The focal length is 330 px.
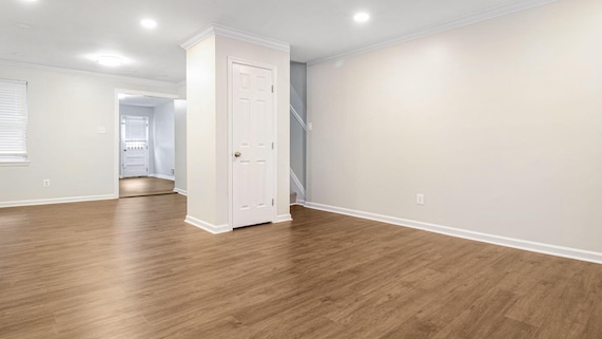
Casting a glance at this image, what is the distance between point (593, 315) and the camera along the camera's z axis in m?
2.13

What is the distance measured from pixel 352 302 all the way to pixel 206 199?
264 cm

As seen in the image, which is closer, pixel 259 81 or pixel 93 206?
pixel 259 81

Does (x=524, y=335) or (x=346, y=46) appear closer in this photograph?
(x=524, y=335)

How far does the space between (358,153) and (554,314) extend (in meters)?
3.23

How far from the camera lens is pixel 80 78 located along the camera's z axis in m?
6.36

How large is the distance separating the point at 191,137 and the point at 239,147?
793 mm

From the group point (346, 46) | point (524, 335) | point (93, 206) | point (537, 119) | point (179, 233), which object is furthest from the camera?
point (93, 206)

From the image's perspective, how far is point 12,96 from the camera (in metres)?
5.72

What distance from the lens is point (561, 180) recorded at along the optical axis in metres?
3.30

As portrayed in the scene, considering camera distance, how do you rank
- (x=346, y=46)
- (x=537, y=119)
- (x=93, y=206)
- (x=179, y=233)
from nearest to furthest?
(x=537, y=119) < (x=179, y=233) < (x=346, y=46) < (x=93, y=206)

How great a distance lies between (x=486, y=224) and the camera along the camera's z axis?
3.79m

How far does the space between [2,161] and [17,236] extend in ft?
8.98

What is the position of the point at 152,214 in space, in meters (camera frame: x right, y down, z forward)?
(-2.36, 0.72, 5.23)

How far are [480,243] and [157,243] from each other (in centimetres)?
356

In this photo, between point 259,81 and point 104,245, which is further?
point 259,81

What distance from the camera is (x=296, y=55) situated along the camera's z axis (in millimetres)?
5341

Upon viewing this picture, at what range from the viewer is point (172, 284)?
252cm

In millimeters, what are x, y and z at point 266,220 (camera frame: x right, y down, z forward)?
(-487, 704, 4620)

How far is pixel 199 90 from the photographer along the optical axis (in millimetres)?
4374

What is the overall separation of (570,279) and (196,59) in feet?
15.1

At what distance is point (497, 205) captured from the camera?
12.2 feet

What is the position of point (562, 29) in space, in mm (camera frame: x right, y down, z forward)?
(2501, -1341, 3281)
